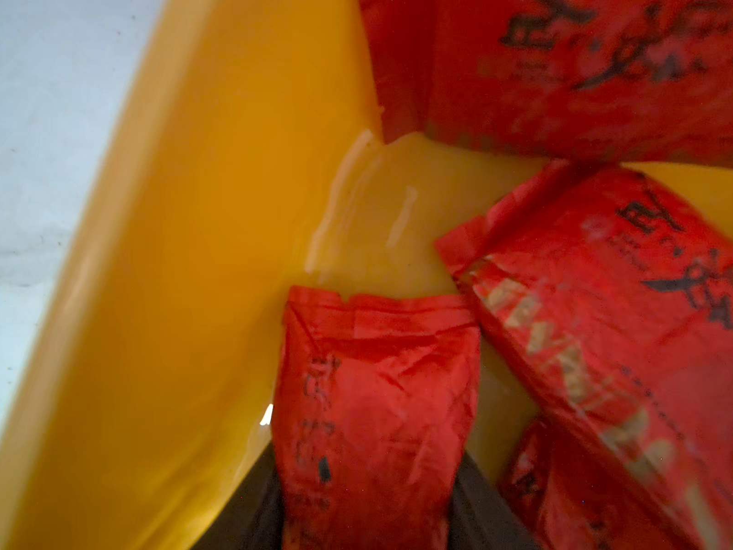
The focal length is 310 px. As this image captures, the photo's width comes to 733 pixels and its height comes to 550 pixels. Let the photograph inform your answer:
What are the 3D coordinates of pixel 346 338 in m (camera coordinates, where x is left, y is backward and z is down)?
(0.005, -0.072, 0.014)

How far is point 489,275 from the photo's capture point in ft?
0.25

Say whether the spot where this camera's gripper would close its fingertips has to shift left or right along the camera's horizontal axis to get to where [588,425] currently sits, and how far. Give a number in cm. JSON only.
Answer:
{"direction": "right", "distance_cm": 4.8}

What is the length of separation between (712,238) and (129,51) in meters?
0.17

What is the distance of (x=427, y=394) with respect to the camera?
64mm

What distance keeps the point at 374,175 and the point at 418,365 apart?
0.06 meters

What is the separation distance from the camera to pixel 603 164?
81 mm

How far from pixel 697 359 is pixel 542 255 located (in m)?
0.03

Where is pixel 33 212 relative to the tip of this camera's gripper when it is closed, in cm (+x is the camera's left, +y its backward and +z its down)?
(10.7, -0.1, -6.8)

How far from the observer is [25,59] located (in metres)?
0.10

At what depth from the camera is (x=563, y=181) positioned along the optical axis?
0.274 ft

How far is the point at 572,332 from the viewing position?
0.07 meters

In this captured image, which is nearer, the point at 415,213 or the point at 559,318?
the point at 559,318

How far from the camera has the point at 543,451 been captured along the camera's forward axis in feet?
0.28

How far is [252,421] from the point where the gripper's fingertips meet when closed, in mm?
35

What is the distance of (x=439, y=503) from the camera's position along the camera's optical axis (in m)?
0.07

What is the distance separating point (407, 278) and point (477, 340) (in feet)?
0.09

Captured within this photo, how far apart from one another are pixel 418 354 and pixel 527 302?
0.03m

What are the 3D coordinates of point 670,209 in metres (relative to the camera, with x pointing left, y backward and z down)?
(-0.071, -0.073, -0.014)

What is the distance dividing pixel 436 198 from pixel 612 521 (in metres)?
0.09

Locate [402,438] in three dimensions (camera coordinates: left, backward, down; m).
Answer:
(-0.007, -0.062, 0.030)

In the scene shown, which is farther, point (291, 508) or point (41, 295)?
point (41, 295)

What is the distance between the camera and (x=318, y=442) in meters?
0.06
